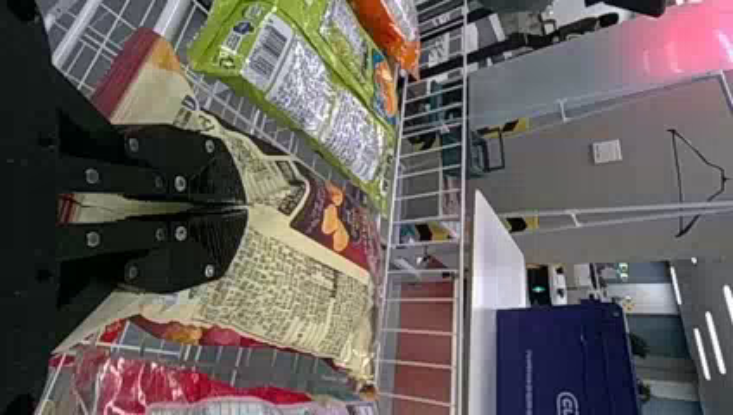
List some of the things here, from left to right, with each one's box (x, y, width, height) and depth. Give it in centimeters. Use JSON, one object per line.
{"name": "green snack bag", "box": [188, 0, 208, 213], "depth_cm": 24.6}
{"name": "green snack bag", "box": [277, 0, 121, 126], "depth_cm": 29.8}
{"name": "orange snack bag", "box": [351, 0, 69, 78], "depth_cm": 39.7}
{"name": "dark blue box", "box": [496, 303, 144, 112], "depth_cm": 97.2}

